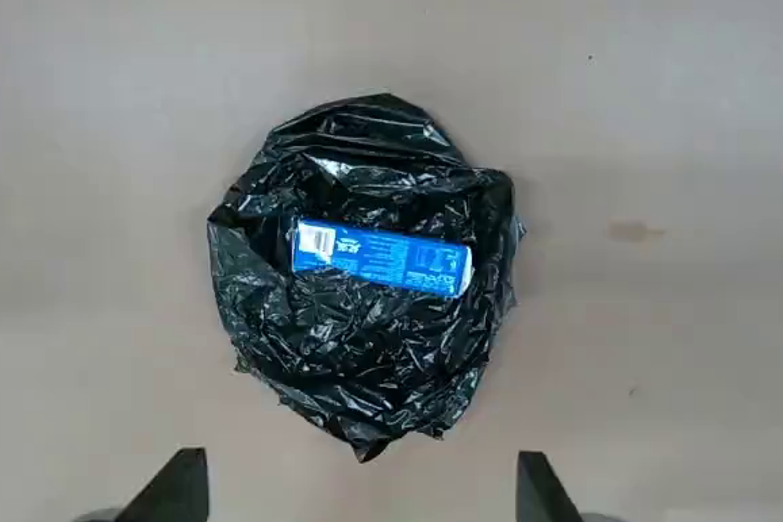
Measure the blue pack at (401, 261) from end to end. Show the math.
True span ≈ 18.5 cm
Endpoints: (292, 243), (470, 273)
Span in pixels = √((470 − 292)² + (273 − 243)²) = 181 px
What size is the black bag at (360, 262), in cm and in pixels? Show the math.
True span ≈ 32.5 cm
Endpoints: (243, 175), (487, 357)
Span in pixels = √((487 − 243)² + (357 − 175)²) = 304 px
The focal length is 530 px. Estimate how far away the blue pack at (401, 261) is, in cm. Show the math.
Depth = focal length × true span ÷ span in pixels = 530 × 18.5 ÷ 181 = 54.2 cm
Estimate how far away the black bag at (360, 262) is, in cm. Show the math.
Depth = focal length × true span ÷ span in pixels = 530 × 32.5 ÷ 304 = 56.7 cm
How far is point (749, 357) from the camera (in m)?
0.642
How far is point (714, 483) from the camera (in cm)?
69.8
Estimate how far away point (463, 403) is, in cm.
58.3
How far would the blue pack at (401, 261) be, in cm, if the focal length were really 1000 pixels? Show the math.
Depth = focal length × true span ÷ span in pixels = 1000 × 18.5 ÷ 181 = 102.2 cm
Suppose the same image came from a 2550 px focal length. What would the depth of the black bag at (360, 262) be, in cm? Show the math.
Depth = focal length × true span ÷ span in pixels = 2550 × 32.5 ÷ 304 = 272.6 cm
